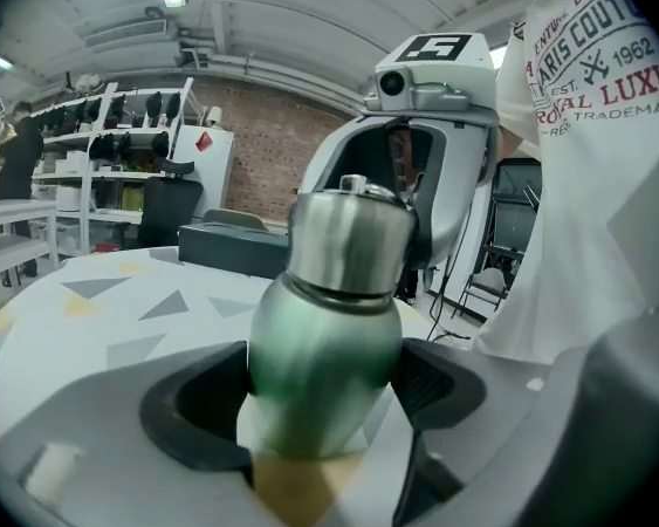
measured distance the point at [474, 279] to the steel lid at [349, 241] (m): 3.42
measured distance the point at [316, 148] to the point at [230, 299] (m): 2.55
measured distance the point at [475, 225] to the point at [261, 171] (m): 3.53
